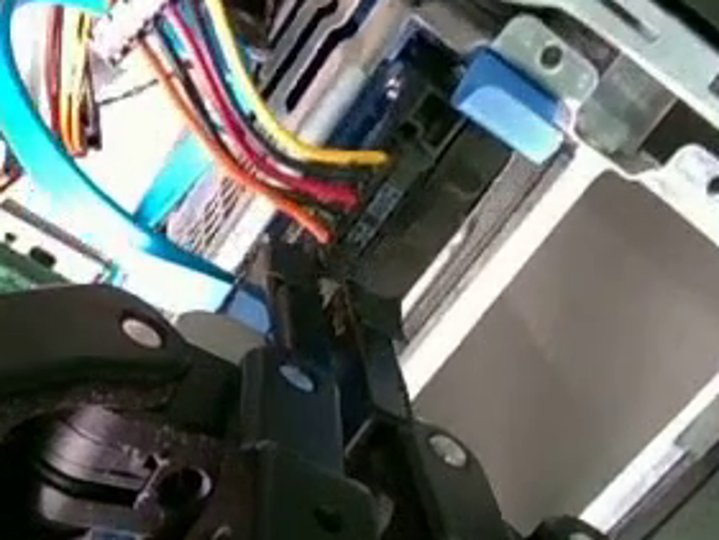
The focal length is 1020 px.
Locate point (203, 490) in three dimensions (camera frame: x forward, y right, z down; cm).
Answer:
(11.1, -1.7, 2.5)

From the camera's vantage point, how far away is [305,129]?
172 millimetres

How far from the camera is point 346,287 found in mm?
162

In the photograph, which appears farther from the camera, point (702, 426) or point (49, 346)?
point (702, 426)

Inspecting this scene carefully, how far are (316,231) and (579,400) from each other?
0.104 metres

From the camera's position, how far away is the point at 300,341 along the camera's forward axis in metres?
0.135

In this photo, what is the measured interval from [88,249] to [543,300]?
0.142 metres

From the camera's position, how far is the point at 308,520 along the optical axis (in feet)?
0.291

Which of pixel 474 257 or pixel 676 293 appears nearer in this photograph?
pixel 474 257

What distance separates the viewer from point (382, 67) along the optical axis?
17.0 centimetres

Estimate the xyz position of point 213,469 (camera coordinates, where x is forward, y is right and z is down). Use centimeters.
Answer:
(11.0, -1.6, 2.2)

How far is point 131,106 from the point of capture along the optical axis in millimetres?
305

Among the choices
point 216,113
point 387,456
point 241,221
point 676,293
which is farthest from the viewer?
point 676,293

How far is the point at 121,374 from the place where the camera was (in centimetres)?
10.2

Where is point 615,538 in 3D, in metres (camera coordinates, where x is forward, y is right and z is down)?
(0.185, 0.046, 0.049)

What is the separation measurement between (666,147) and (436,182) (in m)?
0.037

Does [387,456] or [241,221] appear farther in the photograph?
[241,221]

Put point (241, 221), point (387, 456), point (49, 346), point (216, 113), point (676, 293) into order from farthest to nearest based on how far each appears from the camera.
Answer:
point (676, 293), point (241, 221), point (216, 113), point (387, 456), point (49, 346)

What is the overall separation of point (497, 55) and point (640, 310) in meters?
0.097

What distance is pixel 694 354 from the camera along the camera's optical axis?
0.205m

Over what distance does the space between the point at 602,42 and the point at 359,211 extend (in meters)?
0.045

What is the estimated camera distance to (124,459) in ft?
0.345
